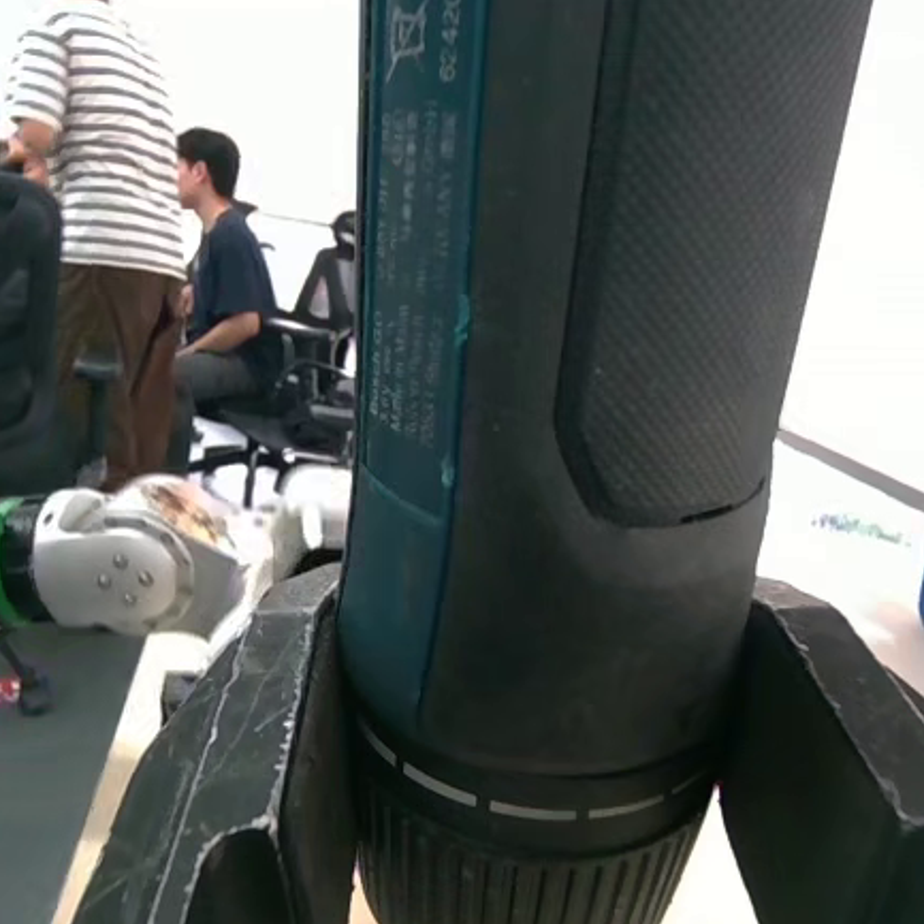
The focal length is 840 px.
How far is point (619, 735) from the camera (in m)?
0.07
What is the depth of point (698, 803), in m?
0.08
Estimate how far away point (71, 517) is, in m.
0.34
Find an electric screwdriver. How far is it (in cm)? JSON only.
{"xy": [598, 173], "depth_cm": 5.5}
